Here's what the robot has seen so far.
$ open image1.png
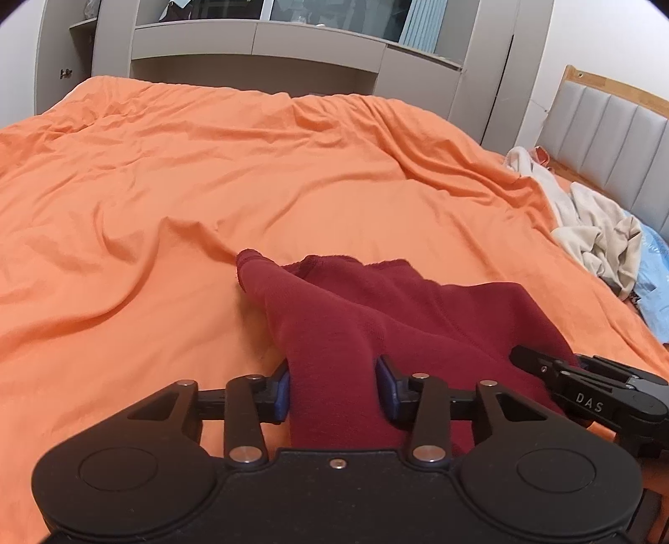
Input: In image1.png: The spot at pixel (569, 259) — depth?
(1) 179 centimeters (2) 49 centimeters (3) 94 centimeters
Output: 2
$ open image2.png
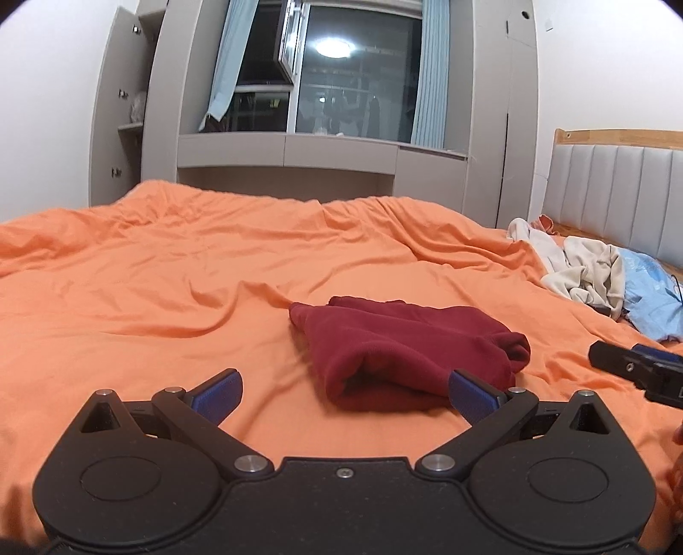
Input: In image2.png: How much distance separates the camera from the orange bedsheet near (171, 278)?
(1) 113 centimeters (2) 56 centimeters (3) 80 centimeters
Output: 2
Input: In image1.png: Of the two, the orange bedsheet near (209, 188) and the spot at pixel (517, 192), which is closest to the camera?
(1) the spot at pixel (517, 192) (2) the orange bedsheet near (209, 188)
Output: 2
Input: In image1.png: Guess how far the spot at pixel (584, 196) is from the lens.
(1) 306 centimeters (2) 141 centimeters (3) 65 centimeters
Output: 3
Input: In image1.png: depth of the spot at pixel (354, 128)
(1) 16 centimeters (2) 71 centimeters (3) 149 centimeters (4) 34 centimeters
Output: 2
